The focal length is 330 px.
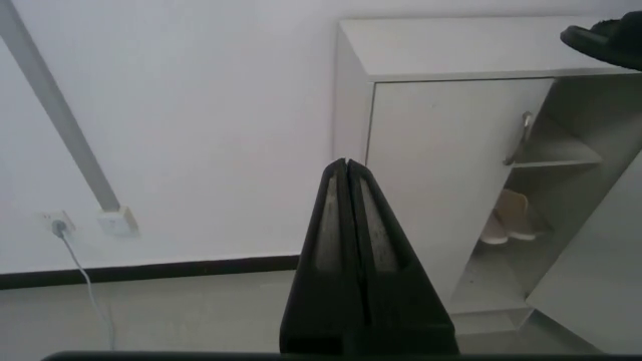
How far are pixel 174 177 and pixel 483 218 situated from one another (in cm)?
64.0

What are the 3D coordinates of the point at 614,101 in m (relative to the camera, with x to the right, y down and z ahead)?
(0.505, -0.143, 0.557)

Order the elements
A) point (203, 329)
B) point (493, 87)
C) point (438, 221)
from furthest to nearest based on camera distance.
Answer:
point (203, 329)
point (438, 221)
point (493, 87)

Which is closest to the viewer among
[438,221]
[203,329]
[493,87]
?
[493,87]

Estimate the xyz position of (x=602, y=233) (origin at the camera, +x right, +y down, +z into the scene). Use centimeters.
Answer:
(52.3, 8.9, 60.1)

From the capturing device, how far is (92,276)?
3.074 feet

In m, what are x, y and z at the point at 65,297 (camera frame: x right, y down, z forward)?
(-0.725, 0.320, 0.925)

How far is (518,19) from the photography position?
1.843ft

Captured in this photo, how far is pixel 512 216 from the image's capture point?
72.5 cm

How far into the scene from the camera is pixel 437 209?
1.667ft

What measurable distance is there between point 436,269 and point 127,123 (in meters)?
0.670

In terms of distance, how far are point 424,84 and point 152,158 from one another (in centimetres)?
58.9

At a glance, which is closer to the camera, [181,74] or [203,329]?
[181,74]

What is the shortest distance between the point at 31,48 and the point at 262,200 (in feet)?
1.665

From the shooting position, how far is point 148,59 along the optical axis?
0.573 metres

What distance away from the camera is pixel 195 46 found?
22.30 inches

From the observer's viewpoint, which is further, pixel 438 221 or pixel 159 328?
pixel 159 328

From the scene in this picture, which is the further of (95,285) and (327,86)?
(95,285)

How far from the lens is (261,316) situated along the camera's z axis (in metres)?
0.897

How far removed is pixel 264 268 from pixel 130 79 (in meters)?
0.616

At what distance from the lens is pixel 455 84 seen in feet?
1.212

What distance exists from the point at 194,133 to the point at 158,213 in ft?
0.855

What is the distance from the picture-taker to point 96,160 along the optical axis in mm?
693
